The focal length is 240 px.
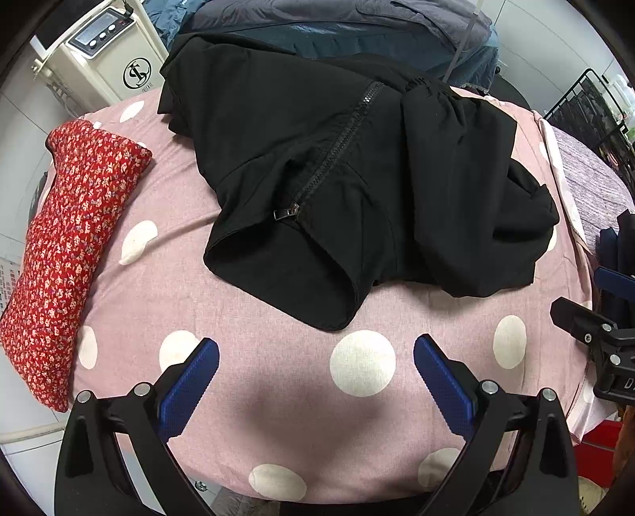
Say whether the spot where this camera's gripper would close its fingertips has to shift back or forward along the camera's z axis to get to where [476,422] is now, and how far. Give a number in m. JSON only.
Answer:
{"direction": "back", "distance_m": 0.076}

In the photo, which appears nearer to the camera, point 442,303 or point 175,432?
point 175,432

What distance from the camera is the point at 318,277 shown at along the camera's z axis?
0.32 m

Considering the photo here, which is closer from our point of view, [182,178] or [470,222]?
[470,222]

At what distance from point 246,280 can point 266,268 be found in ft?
0.10

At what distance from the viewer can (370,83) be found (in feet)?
0.86

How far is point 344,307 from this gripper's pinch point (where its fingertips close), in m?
0.18

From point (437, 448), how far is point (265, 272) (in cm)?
38.3

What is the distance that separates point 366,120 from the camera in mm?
274

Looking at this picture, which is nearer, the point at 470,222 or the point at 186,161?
the point at 470,222

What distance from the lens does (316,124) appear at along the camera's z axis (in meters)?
0.28

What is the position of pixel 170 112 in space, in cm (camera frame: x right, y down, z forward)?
(-28.9, -30.4, 34.4)

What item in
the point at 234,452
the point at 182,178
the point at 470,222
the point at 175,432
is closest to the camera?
the point at 175,432

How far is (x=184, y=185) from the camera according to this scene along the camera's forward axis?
0.34 meters

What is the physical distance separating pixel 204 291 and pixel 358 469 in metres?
0.35

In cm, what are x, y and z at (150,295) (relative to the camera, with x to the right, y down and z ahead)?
(-26.0, 4.2, 31.7)

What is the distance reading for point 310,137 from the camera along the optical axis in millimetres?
285

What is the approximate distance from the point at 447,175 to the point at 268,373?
12.97 inches

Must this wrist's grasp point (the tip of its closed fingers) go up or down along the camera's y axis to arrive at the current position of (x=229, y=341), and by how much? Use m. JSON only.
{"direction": "down", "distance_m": 0.066}

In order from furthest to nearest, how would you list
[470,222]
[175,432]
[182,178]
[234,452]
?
[182,178] > [234,452] > [470,222] > [175,432]

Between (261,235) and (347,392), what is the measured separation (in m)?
0.24

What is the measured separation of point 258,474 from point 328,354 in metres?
0.23

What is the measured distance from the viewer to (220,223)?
11.55 inches

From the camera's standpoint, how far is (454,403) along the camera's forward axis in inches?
2.73

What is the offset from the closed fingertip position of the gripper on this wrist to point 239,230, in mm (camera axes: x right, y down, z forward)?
(-89, -77, 137)

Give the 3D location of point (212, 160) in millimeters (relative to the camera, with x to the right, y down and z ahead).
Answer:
(-144, -146, 290)

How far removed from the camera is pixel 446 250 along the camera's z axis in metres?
0.23
